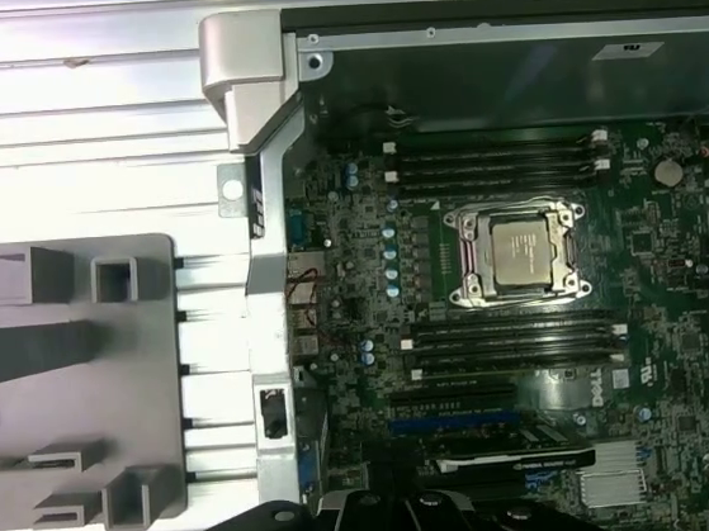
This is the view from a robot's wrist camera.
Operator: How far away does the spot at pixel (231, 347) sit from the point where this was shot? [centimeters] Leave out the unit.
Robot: 37.1
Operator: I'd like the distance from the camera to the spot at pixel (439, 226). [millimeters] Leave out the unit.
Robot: 359
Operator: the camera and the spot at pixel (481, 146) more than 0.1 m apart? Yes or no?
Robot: Yes
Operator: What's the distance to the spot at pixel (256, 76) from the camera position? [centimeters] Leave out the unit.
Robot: 21.1
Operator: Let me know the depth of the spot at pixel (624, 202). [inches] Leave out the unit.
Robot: 14.2
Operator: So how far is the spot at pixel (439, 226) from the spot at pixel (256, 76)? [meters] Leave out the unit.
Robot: 0.186
